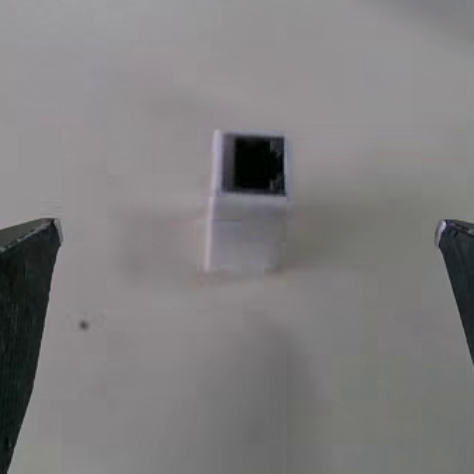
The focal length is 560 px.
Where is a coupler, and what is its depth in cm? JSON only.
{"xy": [249, 203], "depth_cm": 11.9}
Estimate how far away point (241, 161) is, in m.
0.129
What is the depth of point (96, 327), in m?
0.124
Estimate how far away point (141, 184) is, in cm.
15.0
